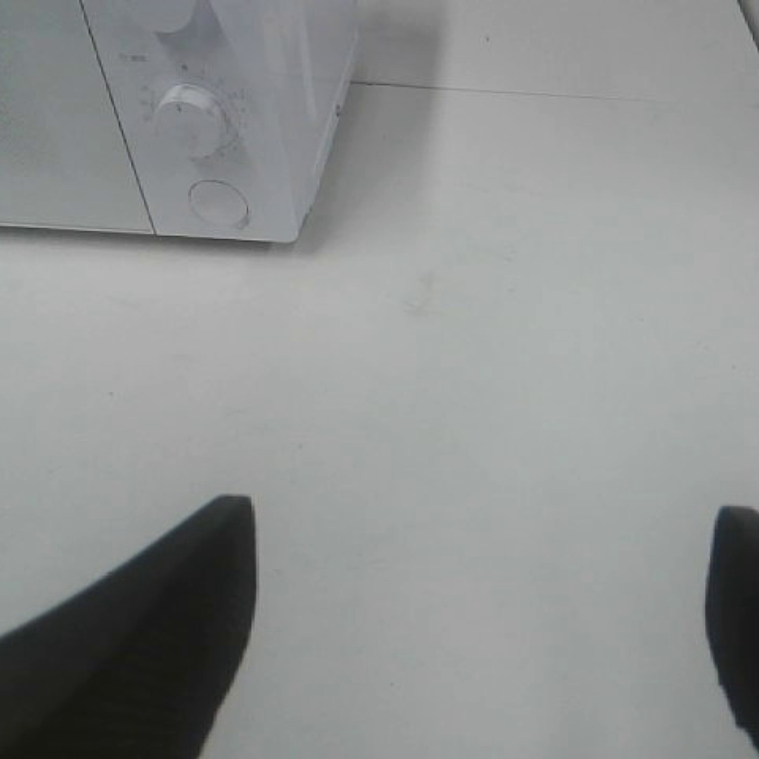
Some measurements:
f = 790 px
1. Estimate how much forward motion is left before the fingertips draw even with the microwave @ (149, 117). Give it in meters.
0.380
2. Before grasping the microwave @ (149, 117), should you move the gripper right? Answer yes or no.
no
